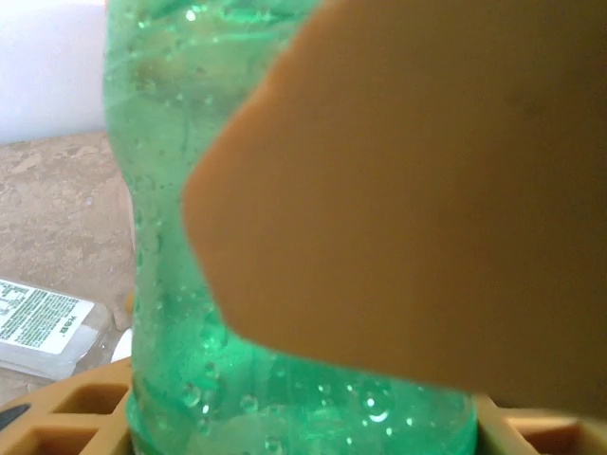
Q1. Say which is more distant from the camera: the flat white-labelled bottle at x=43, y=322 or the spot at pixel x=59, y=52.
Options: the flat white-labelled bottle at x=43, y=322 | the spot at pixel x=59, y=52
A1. the spot at pixel x=59, y=52

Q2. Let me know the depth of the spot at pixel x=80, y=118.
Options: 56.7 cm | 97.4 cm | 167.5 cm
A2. 56.7 cm

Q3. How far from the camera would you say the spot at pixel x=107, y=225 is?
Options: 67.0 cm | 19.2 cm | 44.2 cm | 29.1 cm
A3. 44.2 cm

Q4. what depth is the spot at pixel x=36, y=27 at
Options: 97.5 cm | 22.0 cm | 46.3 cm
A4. 46.3 cm

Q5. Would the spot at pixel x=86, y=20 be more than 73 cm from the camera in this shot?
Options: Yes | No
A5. No

